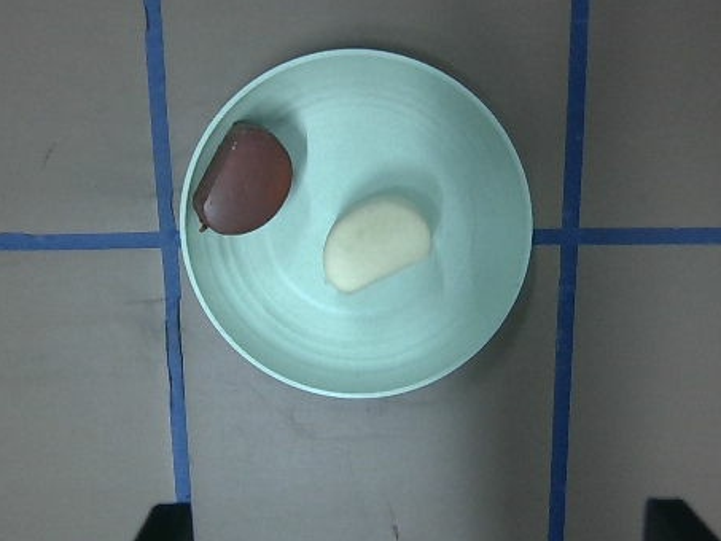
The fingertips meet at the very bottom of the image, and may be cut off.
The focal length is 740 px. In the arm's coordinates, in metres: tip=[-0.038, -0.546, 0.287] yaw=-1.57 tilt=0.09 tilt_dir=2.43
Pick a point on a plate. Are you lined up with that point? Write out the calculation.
Plate: at (371, 123)
Going straight down, the gripper lands at: (406, 266)
Offset right in the picture ≈ -0.021 m
Offset up in the picture ≈ 0.084 m
Picture right, in the arm's axes = (cos(yaw), sin(yaw)) = (cos(-1.57), sin(-1.57)) = (0.001, -1.000)
Picture up, in the arm's axes = (-sin(yaw), cos(yaw)) = (1.000, 0.001)
Move = offset right · picture right + offset up · picture up = -0.021 · (0.001, -1.000) + 0.084 · (1.000, 0.001) = (0.084, 0.021) m
New position = tip + move = (-0.038, -0.546) + (0.084, 0.021) = (0.046, -0.525) m
Length of the move = √(0.084² + 0.021²) = 0.087 m
Lined up (within 0.02 m)? 0.087 ≥ 0.02, so no
